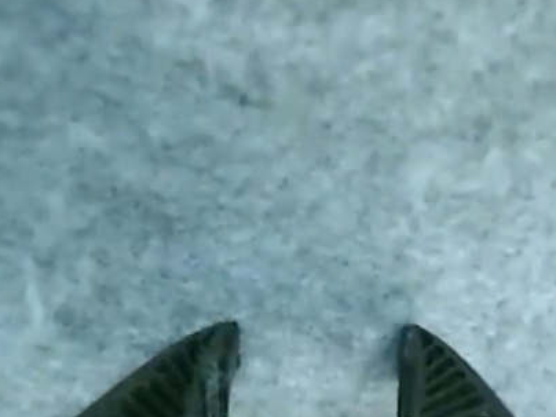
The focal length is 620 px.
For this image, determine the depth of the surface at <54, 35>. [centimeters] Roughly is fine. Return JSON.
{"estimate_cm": 10}
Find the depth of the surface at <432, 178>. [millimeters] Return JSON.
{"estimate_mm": 112}
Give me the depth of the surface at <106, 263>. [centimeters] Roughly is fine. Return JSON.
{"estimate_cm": 11}
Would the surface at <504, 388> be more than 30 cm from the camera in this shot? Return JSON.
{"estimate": false}
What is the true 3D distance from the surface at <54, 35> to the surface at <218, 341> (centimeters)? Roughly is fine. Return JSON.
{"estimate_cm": 6}
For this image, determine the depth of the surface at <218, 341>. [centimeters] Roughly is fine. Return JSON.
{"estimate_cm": 11}
